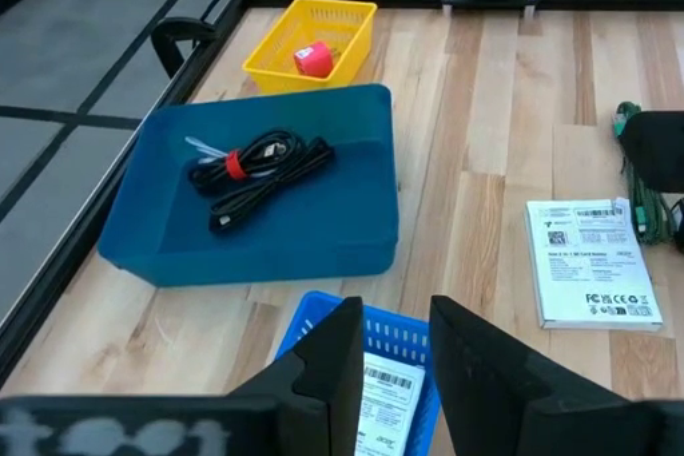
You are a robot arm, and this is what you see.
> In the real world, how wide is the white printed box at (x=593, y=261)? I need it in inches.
3.5 in
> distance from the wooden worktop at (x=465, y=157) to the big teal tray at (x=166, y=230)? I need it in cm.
32.1 cm
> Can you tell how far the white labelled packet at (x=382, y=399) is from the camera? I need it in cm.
29.0 cm
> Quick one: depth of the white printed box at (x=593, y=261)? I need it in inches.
13.9 in
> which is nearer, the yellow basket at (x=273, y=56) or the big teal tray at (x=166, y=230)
the big teal tray
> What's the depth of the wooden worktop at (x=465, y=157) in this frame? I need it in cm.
45.4 cm
